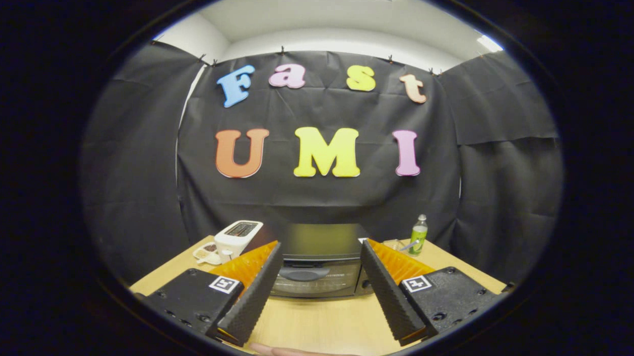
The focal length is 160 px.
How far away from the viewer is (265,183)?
779mm

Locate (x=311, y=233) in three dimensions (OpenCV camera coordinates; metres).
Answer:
(-0.015, 0.174, 0.429)

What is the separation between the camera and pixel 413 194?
2.490ft

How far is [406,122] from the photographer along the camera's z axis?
0.772 metres

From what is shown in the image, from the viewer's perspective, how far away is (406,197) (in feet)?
2.498

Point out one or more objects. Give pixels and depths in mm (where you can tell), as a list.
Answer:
- small white tray (205, 253): 457 mm
- light wooden table (319, 323)
- white pop-up toaster (238, 236): 425 mm
- curved handle (303, 273): 255 mm
- green plastic bottle (419, 234): 454 mm

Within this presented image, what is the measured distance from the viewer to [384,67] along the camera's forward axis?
79.9 cm

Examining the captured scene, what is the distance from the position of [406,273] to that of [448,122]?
3.723 feet

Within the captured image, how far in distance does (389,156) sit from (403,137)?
154mm

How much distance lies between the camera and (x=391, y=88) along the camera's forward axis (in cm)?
79.2

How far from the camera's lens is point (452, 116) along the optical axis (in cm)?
72.2

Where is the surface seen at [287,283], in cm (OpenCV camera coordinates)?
(-7.0, 27.2, 29.0)

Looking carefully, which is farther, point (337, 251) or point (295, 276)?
point (337, 251)

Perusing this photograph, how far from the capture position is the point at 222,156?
774 mm

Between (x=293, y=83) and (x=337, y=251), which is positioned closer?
(x=337, y=251)

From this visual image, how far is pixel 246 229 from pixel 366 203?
1.815ft

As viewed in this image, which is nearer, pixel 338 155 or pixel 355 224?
pixel 355 224

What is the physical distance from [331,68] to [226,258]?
1206 millimetres
